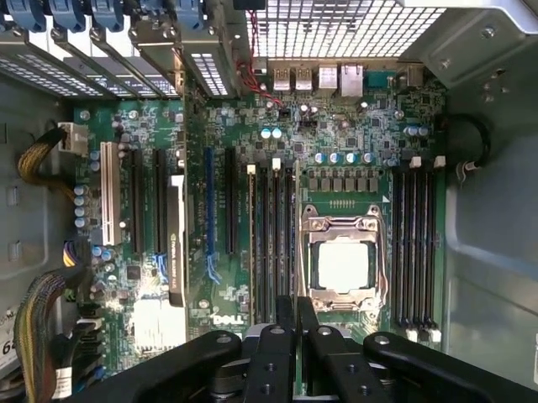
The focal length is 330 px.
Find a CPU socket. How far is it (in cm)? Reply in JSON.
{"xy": [345, 255], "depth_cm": 28.3}
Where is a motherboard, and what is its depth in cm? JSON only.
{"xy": [217, 207], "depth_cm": 28.8}
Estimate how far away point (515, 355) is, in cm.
20.8
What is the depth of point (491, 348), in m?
0.231
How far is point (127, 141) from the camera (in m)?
0.282
